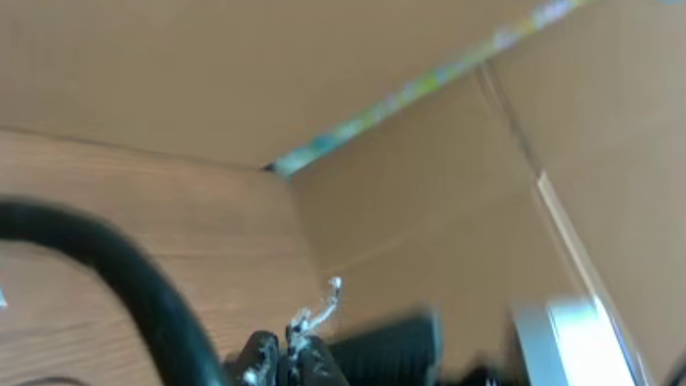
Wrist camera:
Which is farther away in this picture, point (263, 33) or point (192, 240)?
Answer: Point (192, 240).
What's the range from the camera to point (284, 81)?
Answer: 32.8 inches.
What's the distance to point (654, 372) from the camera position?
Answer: 32.4 inches.
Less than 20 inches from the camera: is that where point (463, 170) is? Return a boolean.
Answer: False
